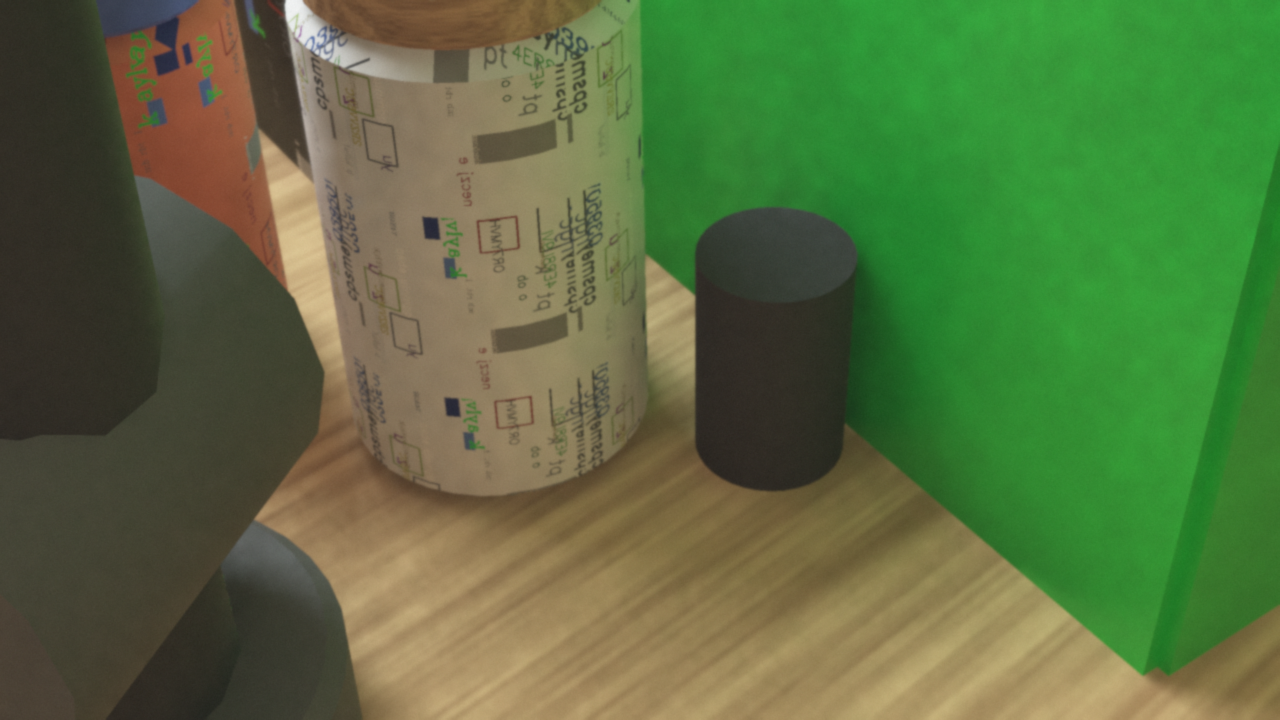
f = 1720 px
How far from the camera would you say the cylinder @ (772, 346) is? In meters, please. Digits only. 0.43
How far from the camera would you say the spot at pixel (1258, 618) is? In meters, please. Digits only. 0.42
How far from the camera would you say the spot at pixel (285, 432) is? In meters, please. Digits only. 0.34
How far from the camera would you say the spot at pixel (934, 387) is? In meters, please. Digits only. 0.43
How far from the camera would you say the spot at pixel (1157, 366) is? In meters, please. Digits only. 0.36
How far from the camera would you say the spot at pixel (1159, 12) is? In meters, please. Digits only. 0.32
